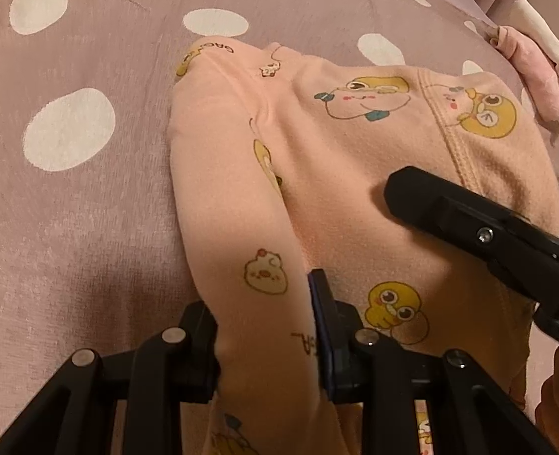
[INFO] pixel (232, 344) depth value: 76 mm
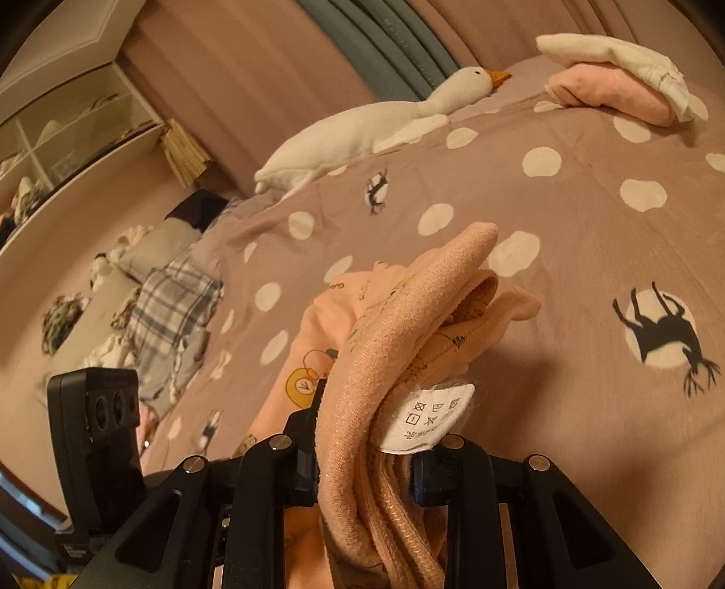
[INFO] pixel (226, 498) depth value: 60 mm
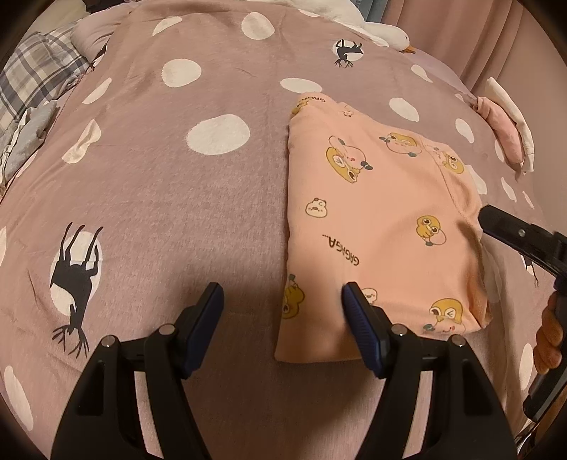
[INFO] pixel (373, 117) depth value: 270 mm
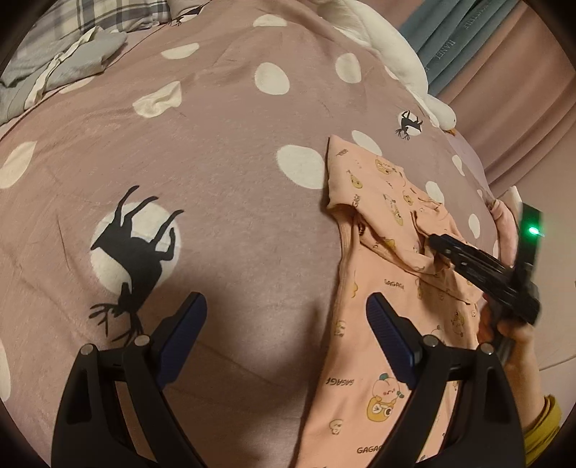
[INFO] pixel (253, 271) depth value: 145 mm
